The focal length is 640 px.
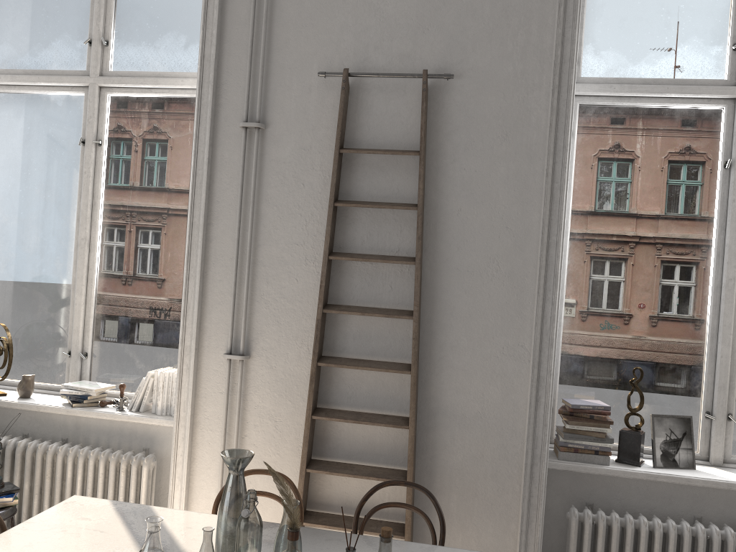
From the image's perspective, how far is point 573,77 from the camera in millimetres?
2949

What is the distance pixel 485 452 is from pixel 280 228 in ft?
4.84

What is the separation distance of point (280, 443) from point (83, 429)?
1297 millimetres

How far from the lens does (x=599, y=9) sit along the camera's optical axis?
343 cm

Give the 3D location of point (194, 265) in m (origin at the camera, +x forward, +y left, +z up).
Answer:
(3.26, 0.89, 0.08)

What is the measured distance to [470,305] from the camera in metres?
3.03

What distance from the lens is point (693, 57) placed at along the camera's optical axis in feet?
11.0

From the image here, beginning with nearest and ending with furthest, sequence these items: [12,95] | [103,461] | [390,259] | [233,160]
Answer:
1. [390,259]
2. [233,160]
3. [103,461]
4. [12,95]

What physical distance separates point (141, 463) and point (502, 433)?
1931 millimetres

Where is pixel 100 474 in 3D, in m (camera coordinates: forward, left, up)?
(3.44, 1.45, -1.04)

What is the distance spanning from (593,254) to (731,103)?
103cm

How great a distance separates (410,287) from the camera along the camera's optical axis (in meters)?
3.08

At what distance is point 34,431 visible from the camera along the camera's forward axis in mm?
3717

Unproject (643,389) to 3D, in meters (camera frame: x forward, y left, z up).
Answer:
(3.38, -1.46, -0.58)

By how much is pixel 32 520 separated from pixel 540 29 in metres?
3.01

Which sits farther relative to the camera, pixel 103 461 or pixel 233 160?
pixel 103 461

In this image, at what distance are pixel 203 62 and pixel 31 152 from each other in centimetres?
149

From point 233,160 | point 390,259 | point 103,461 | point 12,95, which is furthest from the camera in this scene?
point 12,95

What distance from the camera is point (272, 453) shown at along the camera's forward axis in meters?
3.19

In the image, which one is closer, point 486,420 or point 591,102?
point 486,420

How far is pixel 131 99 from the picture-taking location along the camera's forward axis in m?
3.88

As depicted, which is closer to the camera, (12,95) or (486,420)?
(486,420)

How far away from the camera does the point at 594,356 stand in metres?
3.42
